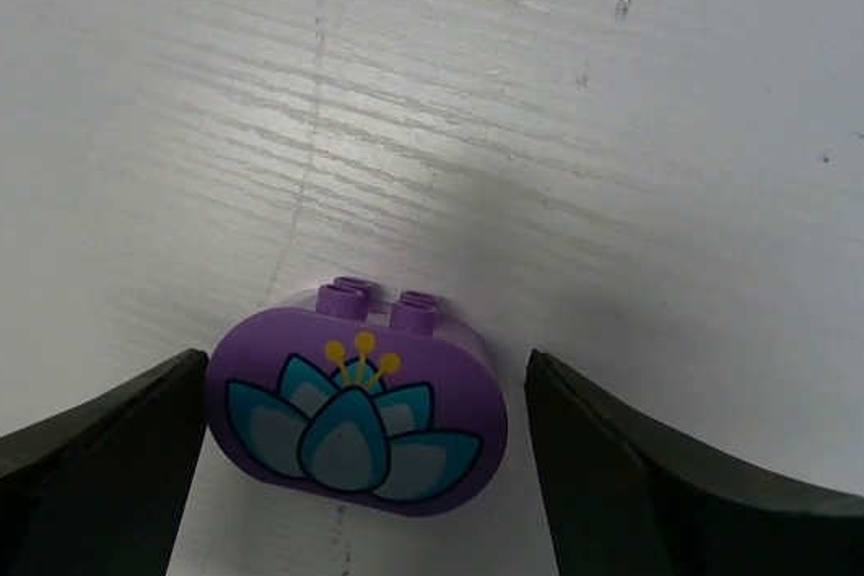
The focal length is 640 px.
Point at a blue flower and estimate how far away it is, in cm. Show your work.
Location: (355, 435)
Edge pixels: (226, 383), (477, 453)
Size in the image = √((477 - 226)² + (453 - 383)²) = 261 px
Real size ≈ 5.3 cm
Distance = focal length · real size / size in the image = 640 · 5.3 / 261 = 13.0 cm
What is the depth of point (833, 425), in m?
0.151
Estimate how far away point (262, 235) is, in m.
0.159
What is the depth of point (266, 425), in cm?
13.2
